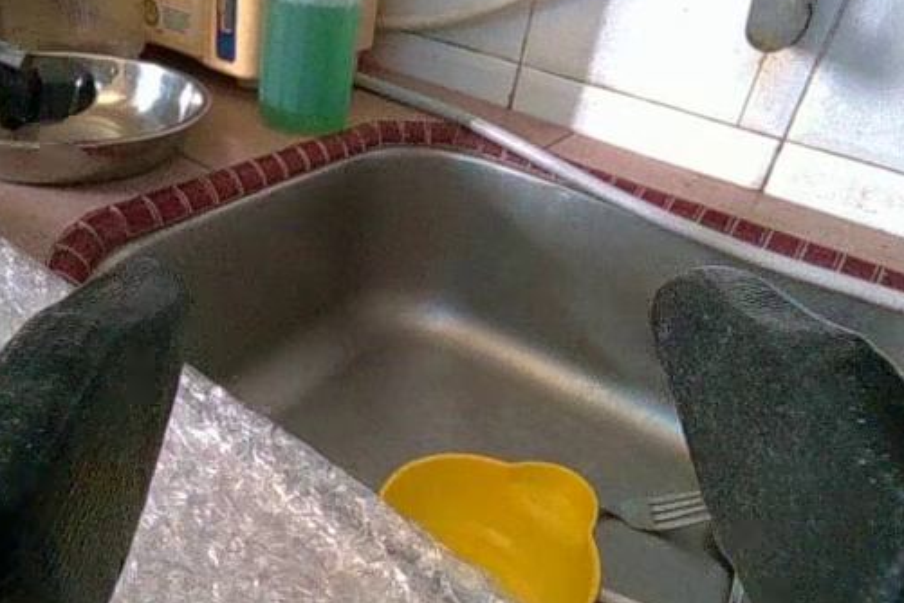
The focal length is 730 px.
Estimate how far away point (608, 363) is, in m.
0.483
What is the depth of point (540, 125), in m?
0.544
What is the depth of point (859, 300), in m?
0.385
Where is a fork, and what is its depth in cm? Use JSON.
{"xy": [655, 520], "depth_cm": 41.0}
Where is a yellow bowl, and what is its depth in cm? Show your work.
Position in the image: (520, 520)
Endpoints: (438, 455), (600, 579)
Size in pixels = sqrt((600 - 438)**2 + (579 - 455)**2) = 204 px
Actual size ~ 9.3 cm
Depth = focal length * actual size / size in pixels = 730 * 9.3 / 204 = 33.3 cm
